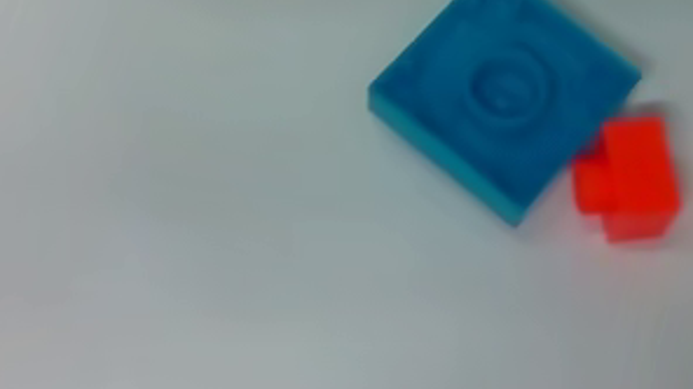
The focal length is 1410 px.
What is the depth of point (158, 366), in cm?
21.4
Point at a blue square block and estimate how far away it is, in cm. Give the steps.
Location: (504, 90)
Opposite edges: (431, 25), (576, 154)
Span in the image = sqrt((576 - 431)**2 + (154 - 25)**2) = 194 px
Real span ~ 3.1 cm
Distance from the camera = focal length * real span / span in the image = 1410 * 3.1 / 194 = 22.5 cm
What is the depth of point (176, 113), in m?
0.230
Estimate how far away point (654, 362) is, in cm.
22.0
